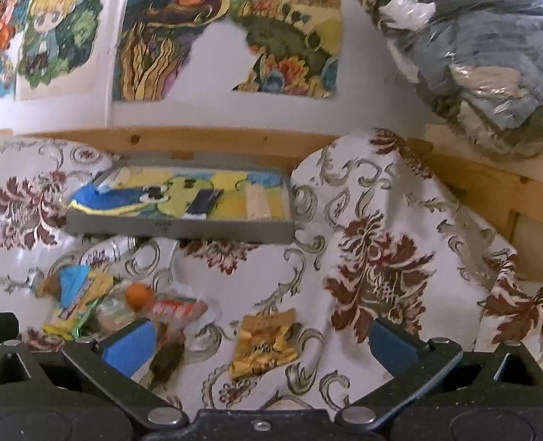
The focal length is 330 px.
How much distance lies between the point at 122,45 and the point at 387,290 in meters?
0.778

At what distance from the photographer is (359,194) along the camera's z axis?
1.517ft

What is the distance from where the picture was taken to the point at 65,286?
34.9 centimetres

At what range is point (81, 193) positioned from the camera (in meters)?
0.498

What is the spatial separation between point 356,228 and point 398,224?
0.056 meters

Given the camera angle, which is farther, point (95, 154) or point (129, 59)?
point (129, 59)

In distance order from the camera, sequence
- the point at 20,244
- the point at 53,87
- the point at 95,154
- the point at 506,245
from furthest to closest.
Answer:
the point at 53,87
the point at 95,154
the point at 20,244
the point at 506,245

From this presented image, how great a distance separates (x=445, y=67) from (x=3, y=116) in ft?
3.469

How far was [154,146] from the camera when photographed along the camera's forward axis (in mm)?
685

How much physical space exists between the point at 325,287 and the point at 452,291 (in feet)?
0.442

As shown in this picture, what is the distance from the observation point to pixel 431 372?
6.7 centimetres

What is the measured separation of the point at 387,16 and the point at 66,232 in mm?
684

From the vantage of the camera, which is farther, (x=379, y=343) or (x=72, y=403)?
(x=379, y=343)

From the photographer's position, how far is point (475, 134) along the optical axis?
46.8 cm

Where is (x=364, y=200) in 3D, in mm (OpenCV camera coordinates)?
(130, -29, 448)

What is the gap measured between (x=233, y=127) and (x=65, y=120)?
0.448 meters

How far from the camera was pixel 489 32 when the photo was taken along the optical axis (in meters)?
0.360

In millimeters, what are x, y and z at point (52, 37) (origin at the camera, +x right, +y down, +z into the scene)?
(-569, -496, 629)

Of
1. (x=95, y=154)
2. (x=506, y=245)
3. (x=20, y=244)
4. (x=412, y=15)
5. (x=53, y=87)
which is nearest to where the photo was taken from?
(x=506, y=245)

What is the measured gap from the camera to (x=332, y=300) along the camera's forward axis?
32.9 centimetres

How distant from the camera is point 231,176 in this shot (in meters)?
0.676

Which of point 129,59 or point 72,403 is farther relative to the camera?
point 129,59

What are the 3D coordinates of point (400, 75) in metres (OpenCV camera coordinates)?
(0.330, -0.376, 0.744)
